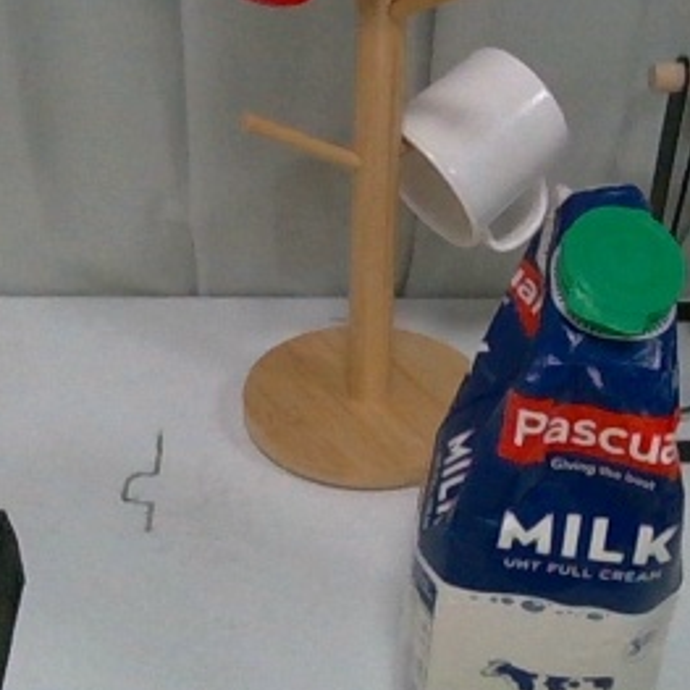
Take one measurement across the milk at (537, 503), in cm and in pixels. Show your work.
Physical size ≈ 7.2 cm
Opposite edges: (420, 499), (682, 509)
Size in the image = √((682 - 420)² + (509 - 499)²) = 262 px
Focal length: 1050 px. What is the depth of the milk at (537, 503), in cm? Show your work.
Depth = focal length · physical size / size in the image = 1050 · 7.2 / 262 = 28.9 cm
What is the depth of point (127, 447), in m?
0.512
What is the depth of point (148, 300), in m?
0.626
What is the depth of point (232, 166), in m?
0.561
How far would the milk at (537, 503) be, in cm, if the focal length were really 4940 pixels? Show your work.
Depth = focal length · physical size / size in the image = 4940 · 7.2 / 262 = 135.8 cm
